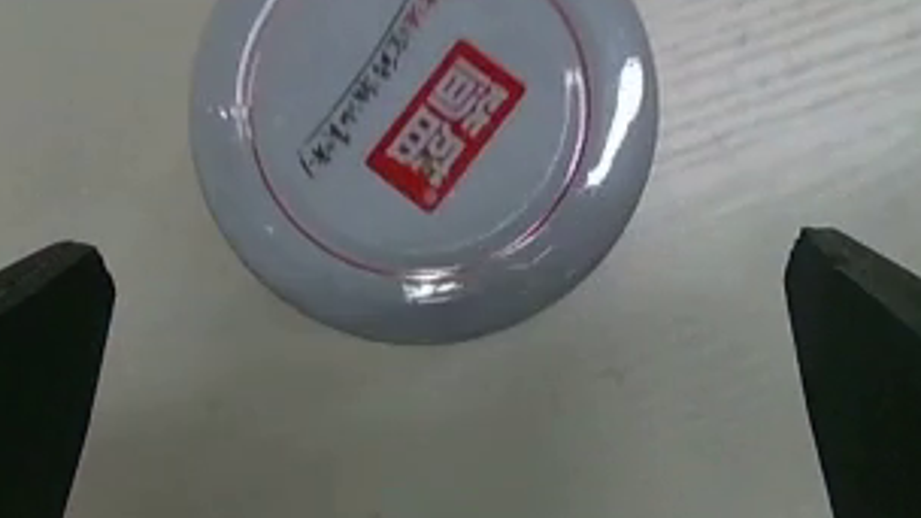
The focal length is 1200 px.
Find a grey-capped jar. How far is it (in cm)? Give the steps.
Position in the image: (422, 110)
Edge pixels: (192, 110), (655, 110)
Size in pixels = 655 - 192 = 463 px
True size ≈ 6.0 cm
Depth = focal length · true size / size in pixels = 1200 · 6.0 / 463 = 15.6 cm
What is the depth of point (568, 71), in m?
0.152
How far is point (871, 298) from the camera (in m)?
0.118
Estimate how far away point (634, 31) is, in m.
0.153
